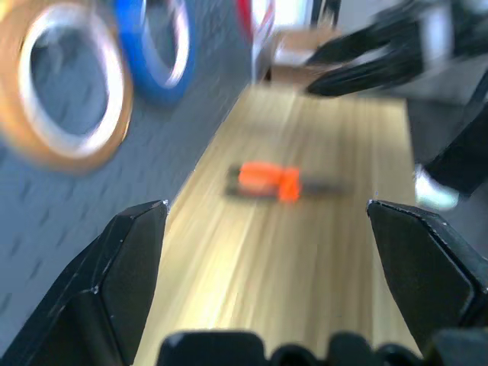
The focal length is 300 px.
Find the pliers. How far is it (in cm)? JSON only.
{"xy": [258, 179], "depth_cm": 38.8}
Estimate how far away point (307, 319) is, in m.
0.269
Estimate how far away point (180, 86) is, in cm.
29.7
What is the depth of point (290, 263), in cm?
30.8
